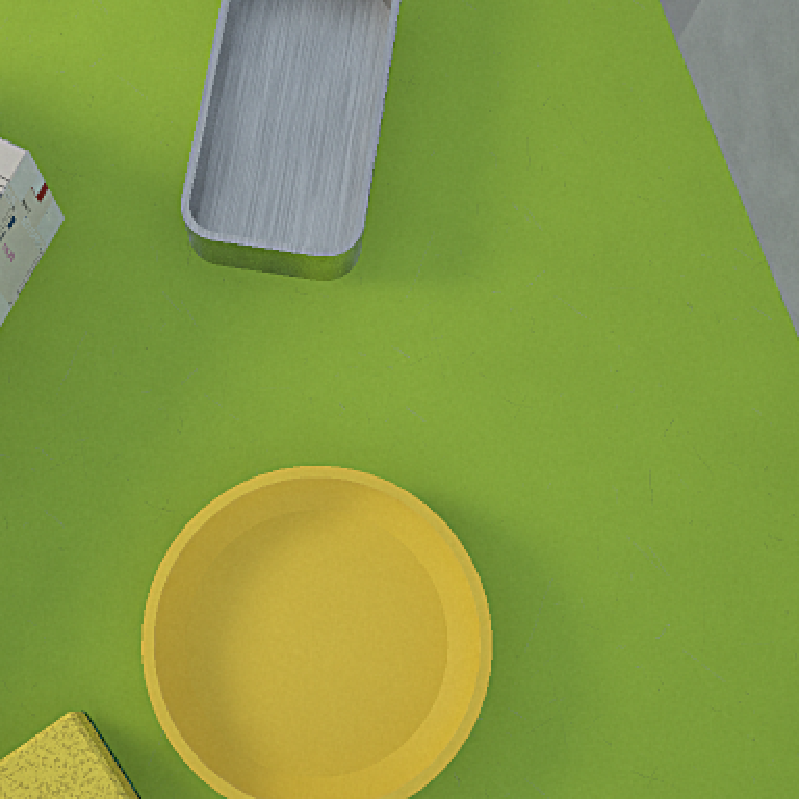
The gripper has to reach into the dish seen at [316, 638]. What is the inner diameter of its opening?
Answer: 13.6 cm.
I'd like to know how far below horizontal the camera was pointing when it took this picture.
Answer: 76°.
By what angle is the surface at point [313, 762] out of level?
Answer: 0°.
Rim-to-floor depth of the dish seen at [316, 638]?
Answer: 2.0 cm.
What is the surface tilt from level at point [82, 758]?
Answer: 1°.
